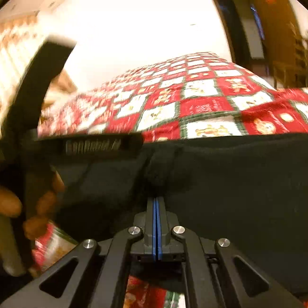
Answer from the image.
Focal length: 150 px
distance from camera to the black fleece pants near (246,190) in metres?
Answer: 0.101 meters
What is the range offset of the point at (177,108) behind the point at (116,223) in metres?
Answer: 0.153 meters
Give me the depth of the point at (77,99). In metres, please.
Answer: 1.631 meters
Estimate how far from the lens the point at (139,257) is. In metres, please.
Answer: 0.062 meters
